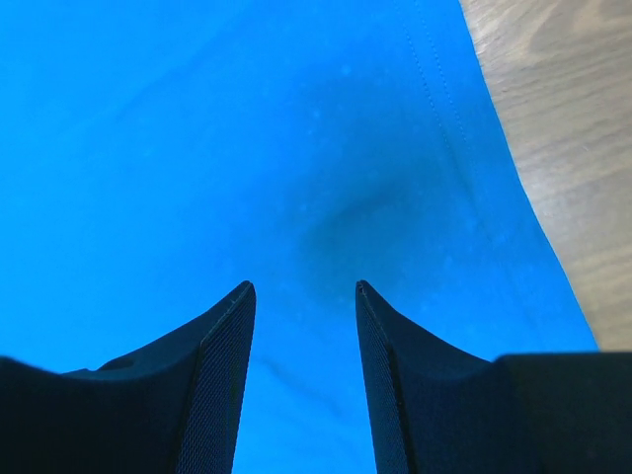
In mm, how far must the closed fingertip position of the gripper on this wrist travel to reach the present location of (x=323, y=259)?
37

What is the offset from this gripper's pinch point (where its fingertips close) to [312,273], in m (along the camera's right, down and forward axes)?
(0.003, -0.003, 0.037)

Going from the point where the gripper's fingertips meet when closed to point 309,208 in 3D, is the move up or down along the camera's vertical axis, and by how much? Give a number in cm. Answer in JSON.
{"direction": "up", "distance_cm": 3.3}

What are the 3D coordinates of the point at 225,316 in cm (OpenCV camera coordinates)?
(-2.6, 2.2, 10.8)

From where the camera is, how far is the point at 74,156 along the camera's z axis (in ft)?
0.615

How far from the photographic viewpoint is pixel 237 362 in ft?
0.387

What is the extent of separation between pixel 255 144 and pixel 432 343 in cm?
11.8

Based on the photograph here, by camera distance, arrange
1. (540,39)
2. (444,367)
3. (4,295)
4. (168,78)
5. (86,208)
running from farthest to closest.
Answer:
(4,295) → (86,208) → (168,78) → (540,39) → (444,367)

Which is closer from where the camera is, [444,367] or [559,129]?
[444,367]

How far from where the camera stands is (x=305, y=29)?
0.498ft

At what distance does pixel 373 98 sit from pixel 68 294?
7.67 inches

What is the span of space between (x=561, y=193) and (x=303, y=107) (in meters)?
0.111

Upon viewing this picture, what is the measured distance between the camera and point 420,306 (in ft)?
0.598

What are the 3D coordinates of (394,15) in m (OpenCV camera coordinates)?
(0.028, -0.084, 0.145)

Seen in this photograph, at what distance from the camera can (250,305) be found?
5.49 inches

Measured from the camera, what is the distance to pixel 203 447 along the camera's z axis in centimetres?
8.5

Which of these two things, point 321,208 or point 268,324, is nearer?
point 321,208

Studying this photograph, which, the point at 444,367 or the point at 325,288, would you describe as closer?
the point at 444,367

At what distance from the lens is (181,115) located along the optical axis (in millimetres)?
172

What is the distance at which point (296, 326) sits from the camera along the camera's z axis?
0.198 metres

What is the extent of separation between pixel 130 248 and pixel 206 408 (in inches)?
5.38

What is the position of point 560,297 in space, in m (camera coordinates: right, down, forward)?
(0.106, 0.026, 0.169)

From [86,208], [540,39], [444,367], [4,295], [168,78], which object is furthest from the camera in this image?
[4,295]

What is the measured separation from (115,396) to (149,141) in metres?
0.153

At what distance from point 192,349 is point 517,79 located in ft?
0.477

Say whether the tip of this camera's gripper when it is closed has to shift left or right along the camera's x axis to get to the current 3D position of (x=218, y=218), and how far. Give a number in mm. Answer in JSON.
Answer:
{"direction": "left", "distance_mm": 42}

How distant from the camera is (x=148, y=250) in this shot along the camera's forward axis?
0.648 ft
